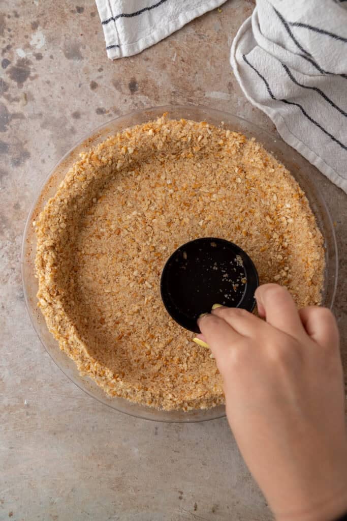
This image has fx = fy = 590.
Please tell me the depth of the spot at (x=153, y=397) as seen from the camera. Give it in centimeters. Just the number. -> 45.1
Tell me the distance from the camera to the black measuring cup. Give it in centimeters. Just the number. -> 44.6
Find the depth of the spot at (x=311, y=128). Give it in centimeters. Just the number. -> 47.1
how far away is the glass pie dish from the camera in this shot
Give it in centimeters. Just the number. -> 47.1
